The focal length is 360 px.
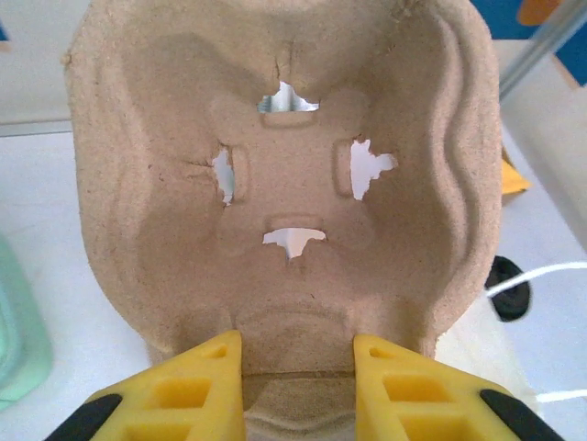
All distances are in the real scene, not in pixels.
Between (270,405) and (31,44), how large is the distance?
58.3 cm

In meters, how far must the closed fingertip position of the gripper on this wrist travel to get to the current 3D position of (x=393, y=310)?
0.027

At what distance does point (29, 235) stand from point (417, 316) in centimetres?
54.6

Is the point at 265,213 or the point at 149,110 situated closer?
the point at 149,110

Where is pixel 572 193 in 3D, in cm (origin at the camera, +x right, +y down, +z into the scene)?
(58.8, -5.6, 75.2)

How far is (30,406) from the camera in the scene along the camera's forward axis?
1.303 ft

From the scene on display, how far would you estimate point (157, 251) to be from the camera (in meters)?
0.101

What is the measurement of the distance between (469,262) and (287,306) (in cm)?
4.7

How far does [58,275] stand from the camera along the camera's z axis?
46.4 cm

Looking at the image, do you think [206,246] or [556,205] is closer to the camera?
[206,246]

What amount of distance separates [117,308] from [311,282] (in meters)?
0.052

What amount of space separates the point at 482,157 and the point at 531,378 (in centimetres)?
60.6

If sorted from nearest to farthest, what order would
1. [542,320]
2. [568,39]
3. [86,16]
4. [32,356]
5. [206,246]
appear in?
1. [86,16]
2. [206,246]
3. [32,356]
4. [542,320]
5. [568,39]

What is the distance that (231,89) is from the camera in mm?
119

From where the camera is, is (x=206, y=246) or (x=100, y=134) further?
(x=206, y=246)

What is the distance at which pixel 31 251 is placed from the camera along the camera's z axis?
47.0 centimetres

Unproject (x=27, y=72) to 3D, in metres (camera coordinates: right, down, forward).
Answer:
(-0.376, -0.208, 0.503)

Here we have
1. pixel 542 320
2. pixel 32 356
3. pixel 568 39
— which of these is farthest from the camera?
pixel 568 39

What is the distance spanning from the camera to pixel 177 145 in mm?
110

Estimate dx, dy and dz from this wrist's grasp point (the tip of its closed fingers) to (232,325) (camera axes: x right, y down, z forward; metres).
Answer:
(-0.018, -0.007, 0.001)

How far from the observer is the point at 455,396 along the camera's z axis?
0.062 metres

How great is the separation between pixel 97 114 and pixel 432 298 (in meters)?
0.097

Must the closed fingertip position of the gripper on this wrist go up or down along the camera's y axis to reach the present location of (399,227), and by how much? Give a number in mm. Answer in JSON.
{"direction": "up", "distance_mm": 33}

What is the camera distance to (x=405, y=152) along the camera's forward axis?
0.103 metres

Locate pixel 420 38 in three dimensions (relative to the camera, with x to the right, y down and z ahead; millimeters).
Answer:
(33, -48, 95)

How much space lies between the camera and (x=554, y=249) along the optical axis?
66.7 centimetres

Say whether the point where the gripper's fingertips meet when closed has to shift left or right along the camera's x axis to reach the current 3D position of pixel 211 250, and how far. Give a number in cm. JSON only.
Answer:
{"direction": "left", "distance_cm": 2.9}
